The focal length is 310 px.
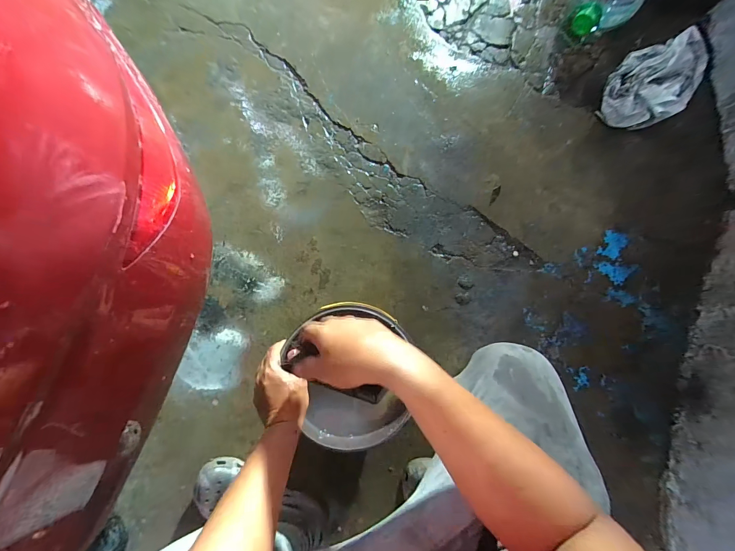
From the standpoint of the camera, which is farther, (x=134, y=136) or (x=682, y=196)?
(x=682, y=196)

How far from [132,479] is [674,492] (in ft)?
3.87

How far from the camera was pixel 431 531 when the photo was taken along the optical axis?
337mm

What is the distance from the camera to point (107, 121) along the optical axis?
23.0 cm

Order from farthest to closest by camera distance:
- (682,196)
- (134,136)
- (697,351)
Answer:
(682,196) > (697,351) > (134,136)

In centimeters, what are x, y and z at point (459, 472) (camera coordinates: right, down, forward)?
(9.0, 19.2, 30.4)

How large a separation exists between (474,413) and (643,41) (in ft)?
3.37

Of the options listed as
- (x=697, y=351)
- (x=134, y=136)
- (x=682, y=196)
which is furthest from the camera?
(x=682, y=196)

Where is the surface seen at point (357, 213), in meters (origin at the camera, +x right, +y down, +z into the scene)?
(-0.024, -0.151, 0.757)

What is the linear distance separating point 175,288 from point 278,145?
0.53 meters

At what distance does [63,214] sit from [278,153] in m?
0.62

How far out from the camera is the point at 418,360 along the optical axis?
1.008ft

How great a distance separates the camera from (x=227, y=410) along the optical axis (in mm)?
711

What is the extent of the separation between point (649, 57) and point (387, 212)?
2.275ft

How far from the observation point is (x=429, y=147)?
0.78 metres

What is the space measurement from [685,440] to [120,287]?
105.8cm

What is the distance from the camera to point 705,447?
0.65 m

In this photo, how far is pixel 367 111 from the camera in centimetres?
77.7

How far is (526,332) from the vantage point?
749 mm

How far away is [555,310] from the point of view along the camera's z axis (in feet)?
2.47

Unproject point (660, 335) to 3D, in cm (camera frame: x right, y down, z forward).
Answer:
(68.7, 14.0, 73.4)

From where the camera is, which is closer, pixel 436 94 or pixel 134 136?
pixel 134 136

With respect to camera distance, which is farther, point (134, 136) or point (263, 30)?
point (263, 30)
